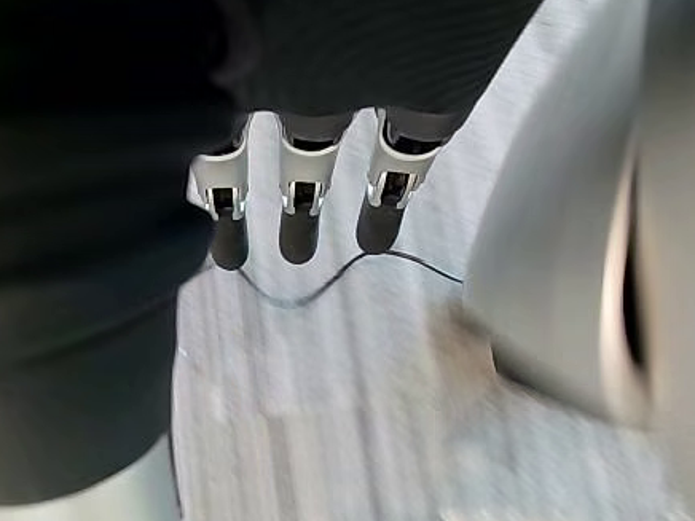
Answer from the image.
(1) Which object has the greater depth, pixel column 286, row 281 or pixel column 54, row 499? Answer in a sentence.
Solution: When pixel column 286, row 281 and pixel column 54, row 499 are compared by camera distance, the farther is pixel column 286, row 281.
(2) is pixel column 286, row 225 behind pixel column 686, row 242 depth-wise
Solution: yes
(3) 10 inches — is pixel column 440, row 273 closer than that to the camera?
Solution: no
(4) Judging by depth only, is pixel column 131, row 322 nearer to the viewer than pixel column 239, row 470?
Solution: yes
